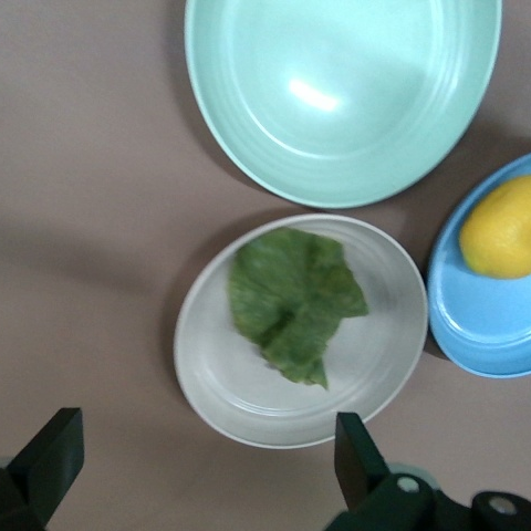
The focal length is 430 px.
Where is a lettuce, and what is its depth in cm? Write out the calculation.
Pixel: (294, 299)
Edge pixels: (263, 356), (326, 237)
Size in pixels = sqrt((326 - 263)^2 + (356 - 237)^2) = 135 px
Physical size: about 10.3 cm
Depth = focal length * physical size / size in pixels = 430 * 10.3 / 135 = 32.8 cm
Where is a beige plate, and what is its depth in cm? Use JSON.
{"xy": [377, 353], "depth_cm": 36.1}
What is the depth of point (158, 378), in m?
0.34
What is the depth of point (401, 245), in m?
0.34
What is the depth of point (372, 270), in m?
0.33
